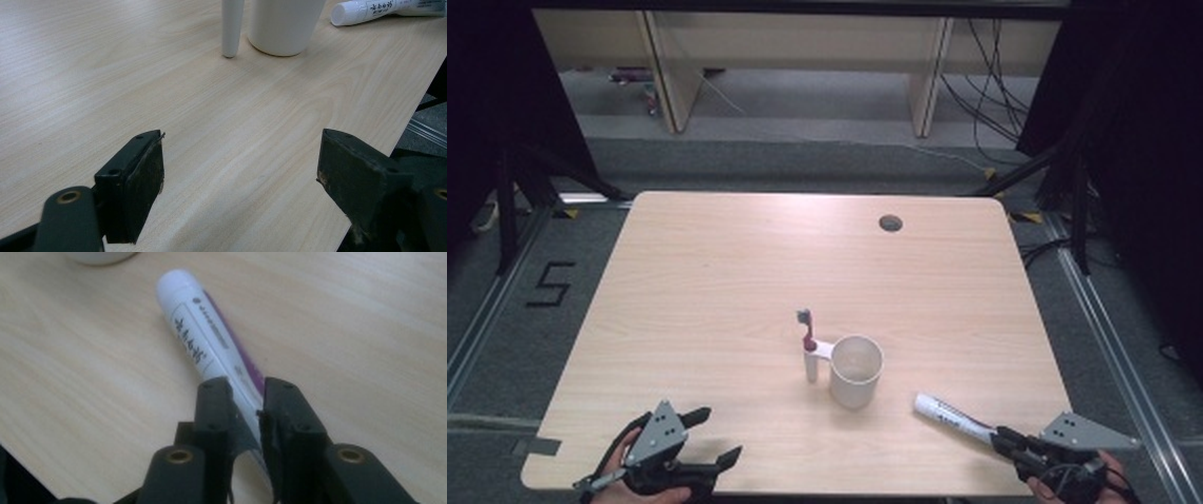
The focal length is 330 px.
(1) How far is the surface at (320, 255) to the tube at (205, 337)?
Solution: Approximately 13.1 cm.
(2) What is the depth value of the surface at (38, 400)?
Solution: Approximately 17.7 cm.
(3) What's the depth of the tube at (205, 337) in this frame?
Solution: Approximately 15.5 cm.
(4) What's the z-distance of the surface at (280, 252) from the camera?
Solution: Approximately 23.9 cm.
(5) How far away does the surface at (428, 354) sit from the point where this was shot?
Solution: Approximately 18.3 cm.
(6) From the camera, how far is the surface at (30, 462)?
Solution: Approximately 15.6 cm.
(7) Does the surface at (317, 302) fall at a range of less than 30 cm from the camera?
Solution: Yes.
